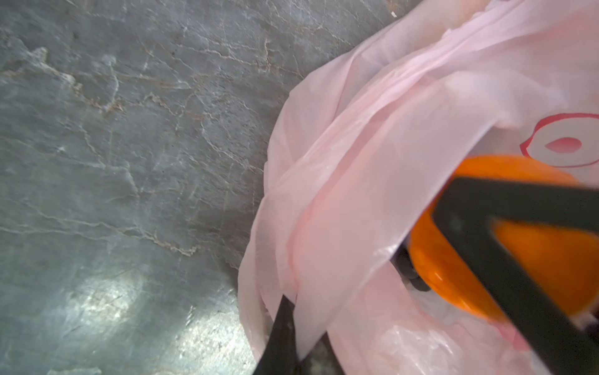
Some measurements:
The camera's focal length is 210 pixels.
Which has the larger depth value, the surface at 153,277 or the surface at 276,49?
The surface at 276,49
State how much farther from the camera the surface at 386,12 is than the surface at 252,30. A rough figure will do.
2 inches
Give the depth of the surface at 212,337 relative to the camera. A rough figure will do.
5 inches
which is deeper the surface at 393,14 or the surface at 253,187
The surface at 393,14
dist the surface at 252,30 to the surface at 212,337? A rough figure will do.
7 inches
How far apart, point to point, are the surface at 393,14 and the surface at 276,49? A rough figure will do.
5 inches
